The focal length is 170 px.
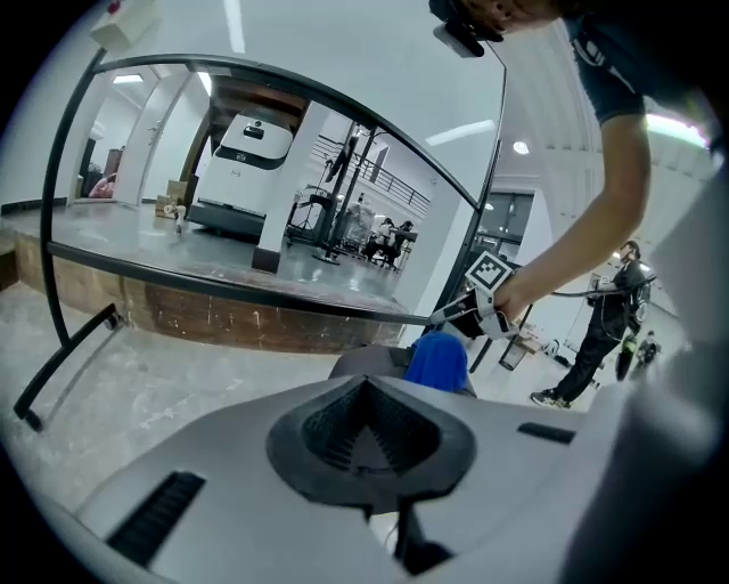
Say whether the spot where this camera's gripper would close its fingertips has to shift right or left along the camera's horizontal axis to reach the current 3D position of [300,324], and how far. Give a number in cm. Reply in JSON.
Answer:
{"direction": "left", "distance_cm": 28.3}

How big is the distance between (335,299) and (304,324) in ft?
0.57

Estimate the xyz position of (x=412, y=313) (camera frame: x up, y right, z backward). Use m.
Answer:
(-0.123, 0.287, -0.978)

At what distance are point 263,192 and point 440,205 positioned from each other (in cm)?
128.2

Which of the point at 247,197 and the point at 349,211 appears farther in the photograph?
the point at 349,211

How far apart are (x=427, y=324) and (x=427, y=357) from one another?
44.9 cm

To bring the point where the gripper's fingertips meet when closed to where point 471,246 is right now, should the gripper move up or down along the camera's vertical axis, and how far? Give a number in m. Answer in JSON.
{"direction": "up", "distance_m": 0.210}

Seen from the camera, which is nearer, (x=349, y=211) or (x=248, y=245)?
(x=248, y=245)

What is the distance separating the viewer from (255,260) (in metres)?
0.73

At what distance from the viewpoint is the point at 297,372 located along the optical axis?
2.175ft

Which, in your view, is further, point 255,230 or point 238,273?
point 255,230

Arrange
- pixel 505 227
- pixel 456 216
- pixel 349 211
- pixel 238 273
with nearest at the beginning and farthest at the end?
pixel 238 273 → pixel 456 216 → pixel 349 211 → pixel 505 227

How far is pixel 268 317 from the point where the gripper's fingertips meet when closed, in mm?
667

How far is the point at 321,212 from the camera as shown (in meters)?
2.66

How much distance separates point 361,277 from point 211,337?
1187mm

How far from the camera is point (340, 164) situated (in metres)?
1.57

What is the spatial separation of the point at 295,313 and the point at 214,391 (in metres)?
0.42

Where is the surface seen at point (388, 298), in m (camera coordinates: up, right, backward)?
(-0.042, 0.170, -1.140)

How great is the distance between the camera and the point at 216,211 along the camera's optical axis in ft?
3.24

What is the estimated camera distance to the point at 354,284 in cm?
119.9

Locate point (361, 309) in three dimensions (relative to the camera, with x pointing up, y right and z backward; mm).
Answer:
(-47, -5, -450)

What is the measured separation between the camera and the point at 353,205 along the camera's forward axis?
10.024 feet

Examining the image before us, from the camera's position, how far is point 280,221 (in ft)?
2.40

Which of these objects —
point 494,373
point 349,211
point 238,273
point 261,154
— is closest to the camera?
point 238,273

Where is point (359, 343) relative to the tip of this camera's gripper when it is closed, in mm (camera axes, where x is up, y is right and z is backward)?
(-229, -31, -802)

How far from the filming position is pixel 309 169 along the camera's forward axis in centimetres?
347.2

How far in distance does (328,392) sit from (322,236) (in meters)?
2.28
